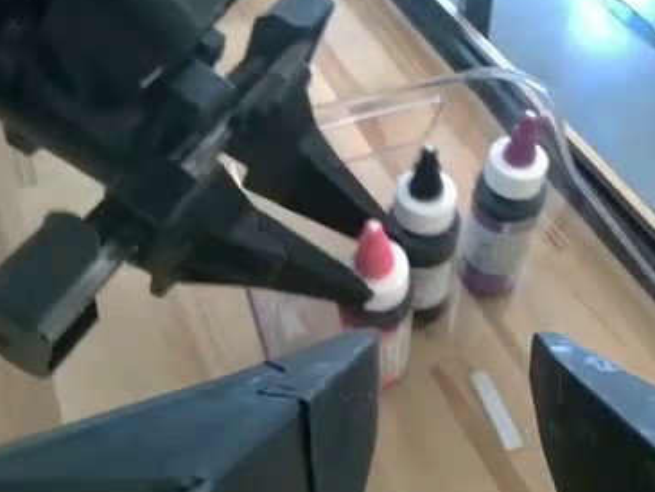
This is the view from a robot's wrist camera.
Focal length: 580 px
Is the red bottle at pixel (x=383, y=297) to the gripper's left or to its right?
left
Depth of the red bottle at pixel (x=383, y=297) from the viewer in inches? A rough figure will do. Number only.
9
